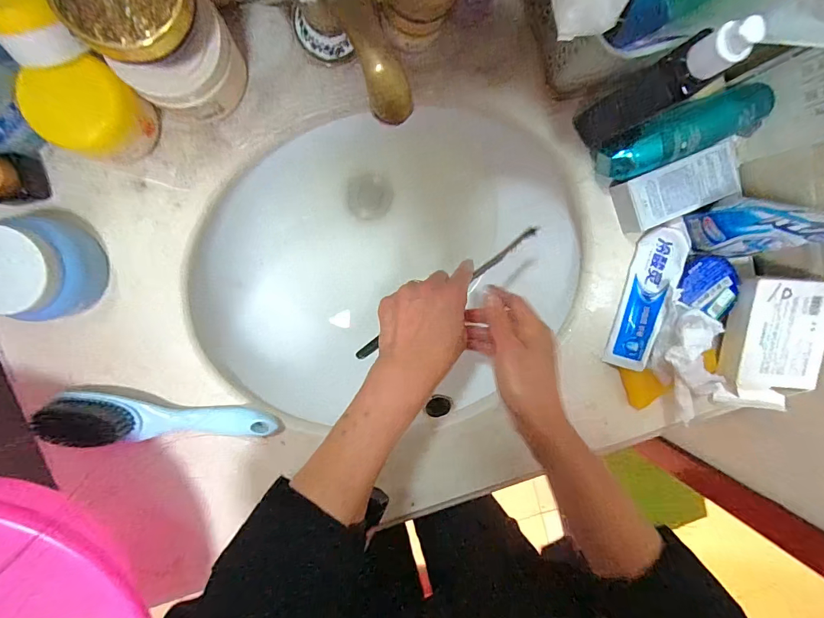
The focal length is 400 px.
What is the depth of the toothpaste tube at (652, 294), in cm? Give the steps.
Edges: (679, 218), (628, 369)
Actual span ≈ 16.7 cm
Span in the image = √((679 − 628)² + (369 − 218)²) = 159 px
Depth = focal length × actual span / span in the image = 400 × 16.7 / 159 = 42.0 cm
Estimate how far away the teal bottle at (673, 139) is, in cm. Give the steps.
Edges: (595, 164), (776, 98)
Actual span ≈ 18.5 cm
Span in the image = √((776 − 595)² + (164 − 98)²) = 193 px
Depth = focal length × actual span / span in the image = 400 × 18.5 / 193 = 38.3 cm
